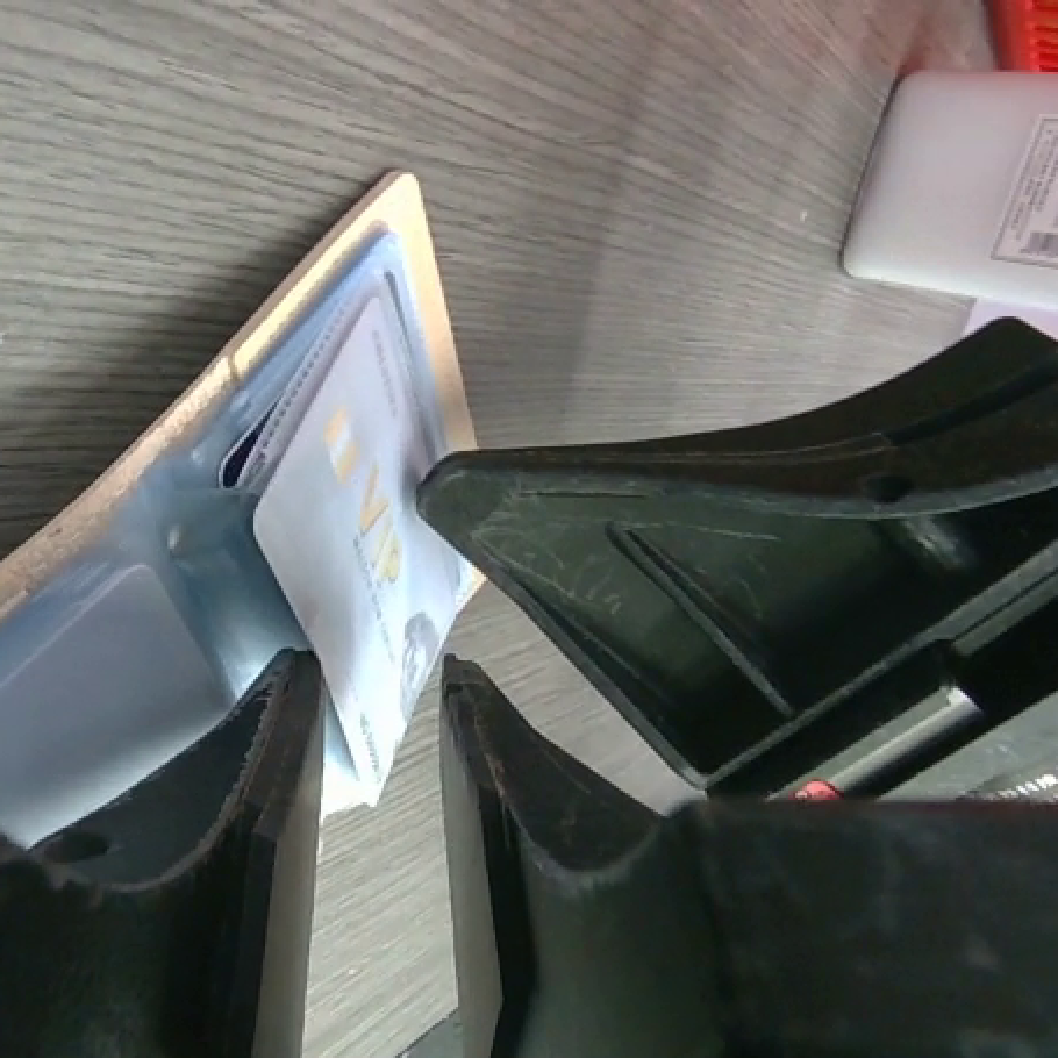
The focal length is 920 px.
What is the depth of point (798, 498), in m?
0.155
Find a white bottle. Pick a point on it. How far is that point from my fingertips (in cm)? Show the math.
Where the fingertips would meet: at (379, 675), depth ≈ 14.9 cm
White bottle: at (1005, 175), depth ≈ 31.5 cm
Forward = object depth − fingertip depth = 31.5 − 14.9 = 16.6 cm
Right of the fingertips ≈ 21.5 cm
Down from the fingertips ≈ -15.3 cm
Straight-line distance = √(forward² + right² + down²) = √(16.6² + 21.5² + (-15.3)²) = 31.2 cm
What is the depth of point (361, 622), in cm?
17.7
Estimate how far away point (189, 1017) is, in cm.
5.8
